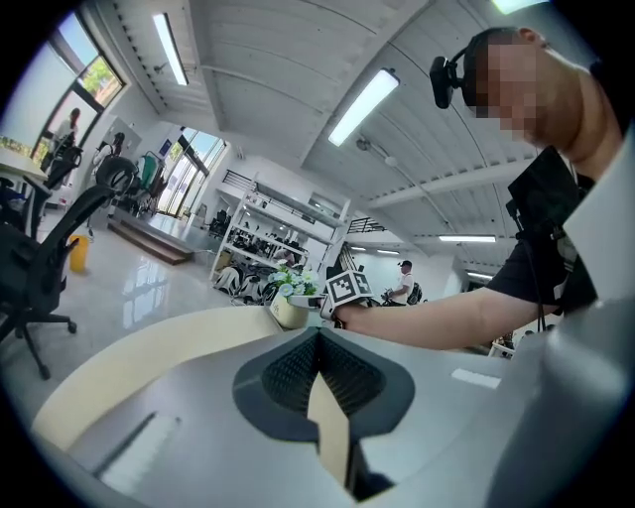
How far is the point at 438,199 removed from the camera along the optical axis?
2294 millimetres

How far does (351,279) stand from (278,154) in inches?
136.80

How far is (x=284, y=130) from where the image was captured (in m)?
2.222

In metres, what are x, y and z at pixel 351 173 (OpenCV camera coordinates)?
(0.725, -1.641, 2.828)

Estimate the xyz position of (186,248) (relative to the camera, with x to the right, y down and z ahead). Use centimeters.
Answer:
(-257.2, -8.3, 241.2)

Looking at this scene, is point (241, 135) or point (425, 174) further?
point (241, 135)

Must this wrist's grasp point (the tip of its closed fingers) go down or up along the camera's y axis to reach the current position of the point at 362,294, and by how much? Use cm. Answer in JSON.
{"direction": "down", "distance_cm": 3.5}

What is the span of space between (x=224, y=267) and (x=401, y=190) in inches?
137.19

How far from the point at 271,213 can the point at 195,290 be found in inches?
66.46

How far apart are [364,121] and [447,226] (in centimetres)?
299.2

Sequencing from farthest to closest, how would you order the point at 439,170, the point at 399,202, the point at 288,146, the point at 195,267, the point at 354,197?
the point at 354,197 → the point at 399,202 → the point at 288,146 → the point at 195,267 → the point at 439,170

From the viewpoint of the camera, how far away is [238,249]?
2317mm

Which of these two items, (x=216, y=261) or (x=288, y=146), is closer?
(x=216, y=261)

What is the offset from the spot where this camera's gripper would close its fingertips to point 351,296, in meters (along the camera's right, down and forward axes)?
(0.067, 0.039, 0.196)

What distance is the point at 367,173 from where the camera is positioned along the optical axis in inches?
103.24

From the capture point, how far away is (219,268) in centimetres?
215.9

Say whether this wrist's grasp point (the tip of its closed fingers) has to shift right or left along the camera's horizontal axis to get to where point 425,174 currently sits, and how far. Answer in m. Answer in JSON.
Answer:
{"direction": "right", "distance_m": 1.734}

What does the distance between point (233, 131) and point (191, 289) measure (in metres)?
3.222

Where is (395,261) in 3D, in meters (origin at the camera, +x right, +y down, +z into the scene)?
(2.866, 0.316, 5.072)

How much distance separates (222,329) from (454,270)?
5.336 metres

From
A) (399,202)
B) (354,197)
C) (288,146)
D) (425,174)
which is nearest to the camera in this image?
(425,174)

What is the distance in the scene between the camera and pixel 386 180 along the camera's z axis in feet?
8.383

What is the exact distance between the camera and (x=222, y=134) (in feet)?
7.880

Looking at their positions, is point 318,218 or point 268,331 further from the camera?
point 318,218

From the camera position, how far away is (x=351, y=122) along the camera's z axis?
1331 mm

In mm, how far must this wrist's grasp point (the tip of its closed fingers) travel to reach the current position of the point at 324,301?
236

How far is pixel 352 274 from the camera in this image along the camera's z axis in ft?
1.067
